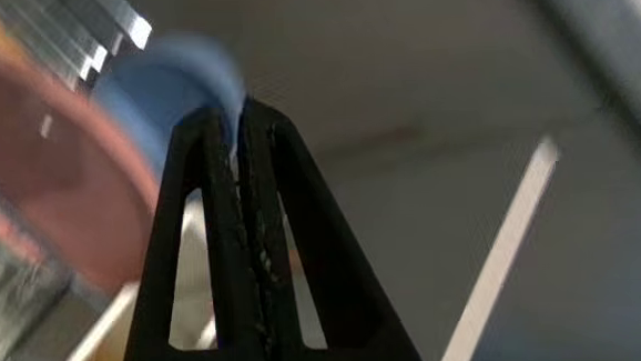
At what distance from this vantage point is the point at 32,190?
0.460 metres

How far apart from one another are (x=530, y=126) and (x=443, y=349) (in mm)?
214

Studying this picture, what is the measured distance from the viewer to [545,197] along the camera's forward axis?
61.4cm

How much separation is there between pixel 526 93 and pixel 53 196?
0.331 meters

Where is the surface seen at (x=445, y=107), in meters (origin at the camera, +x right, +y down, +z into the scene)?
(0.091, -0.057, 0.578)

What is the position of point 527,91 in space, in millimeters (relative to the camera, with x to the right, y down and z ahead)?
(137, -62, 528)

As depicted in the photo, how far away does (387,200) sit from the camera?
1.859ft

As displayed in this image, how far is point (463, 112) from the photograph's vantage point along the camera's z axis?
0.574m

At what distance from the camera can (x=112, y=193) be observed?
0.449 metres

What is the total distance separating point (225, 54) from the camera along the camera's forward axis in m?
0.635

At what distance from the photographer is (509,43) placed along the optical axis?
502mm

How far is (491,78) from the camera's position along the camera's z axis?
0.534 metres

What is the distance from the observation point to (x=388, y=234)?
52.6cm

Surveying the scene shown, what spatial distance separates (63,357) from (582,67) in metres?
0.393

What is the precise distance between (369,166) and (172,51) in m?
0.227

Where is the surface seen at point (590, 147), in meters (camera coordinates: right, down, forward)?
(0.182, -0.024, 0.541)
